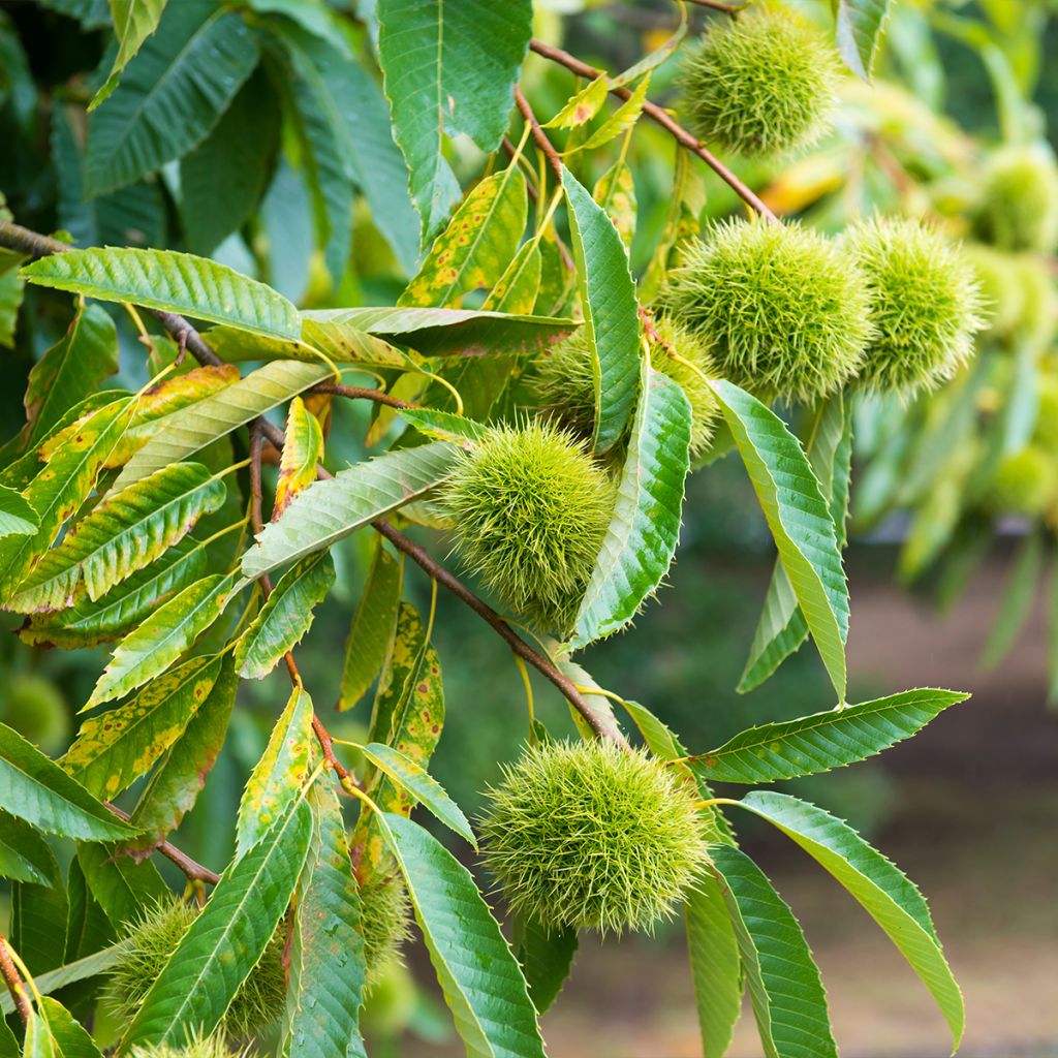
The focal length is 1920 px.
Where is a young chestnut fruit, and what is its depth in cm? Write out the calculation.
Pixel: (591, 837)
Opposite edges: (484, 818), (708, 856)
Apparent span = √((708 - 484)² + (856 - 818)²) = 227 px
Actual span ≈ 7.2 cm
Distance = focal length · actual span / apparent span = 1920 · 7.2 / 227 = 60.9 cm
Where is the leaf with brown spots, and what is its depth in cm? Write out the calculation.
Pixel: (277, 773)
Opposite edges: (239, 857), (307, 692)
Apparent span = √((307 - 239)² + (857 - 692)²) = 178 px
Actual span ≈ 5.4 cm
Distance = focal length · actual span / apparent span = 1920 · 5.4 / 178 = 58.2 cm
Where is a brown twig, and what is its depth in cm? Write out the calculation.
Pixel: (662, 123)
Opposite edges: (531, 40), (777, 218)
Apparent span = √((777 - 531)² + (218 - 40)²) = 304 px
Actual span ≈ 11.4 cm
Distance = focal length · actual span / apparent span = 1920 · 11.4 / 304 = 72.0 cm
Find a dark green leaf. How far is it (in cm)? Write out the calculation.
Pixel: (607, 311)
Opposite edges: (566, 169), (621, 436)
Apparent span = √((621 - 566)² + (436 - 169)²) = 273 px
Actual span ≈ 8.6 cm
Distance = focal length · actual span / apparent span = 1920 · 8.6 / 273 = 60.5 cm
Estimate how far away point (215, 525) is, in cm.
70.9
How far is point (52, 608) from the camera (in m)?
0.62
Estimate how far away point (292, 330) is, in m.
0.63
